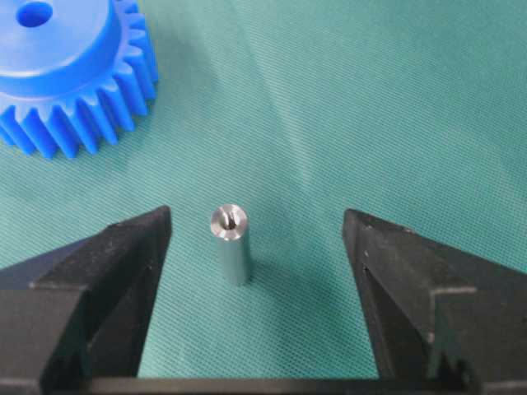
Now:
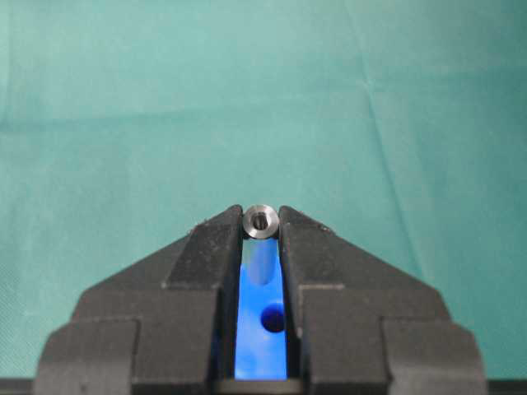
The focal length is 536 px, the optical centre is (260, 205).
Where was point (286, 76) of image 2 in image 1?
out of view
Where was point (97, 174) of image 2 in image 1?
out of view
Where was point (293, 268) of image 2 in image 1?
on the gripper
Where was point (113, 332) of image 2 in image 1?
on the gripper
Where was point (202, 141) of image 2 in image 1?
out of view
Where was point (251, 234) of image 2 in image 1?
moved
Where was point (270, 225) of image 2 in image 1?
moved
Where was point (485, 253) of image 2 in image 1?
out of view
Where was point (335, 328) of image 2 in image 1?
on the gripper
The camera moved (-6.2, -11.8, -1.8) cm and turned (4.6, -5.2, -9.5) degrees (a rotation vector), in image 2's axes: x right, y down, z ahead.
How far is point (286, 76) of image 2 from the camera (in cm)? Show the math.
Same point in image 1: out of view, so can't triangulate
Estimated depth ~ 36.4 cm
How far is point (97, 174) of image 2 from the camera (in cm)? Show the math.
Same point in image 1: out of view, so can't triangulate
Estimated depth ~ 32.6 cm
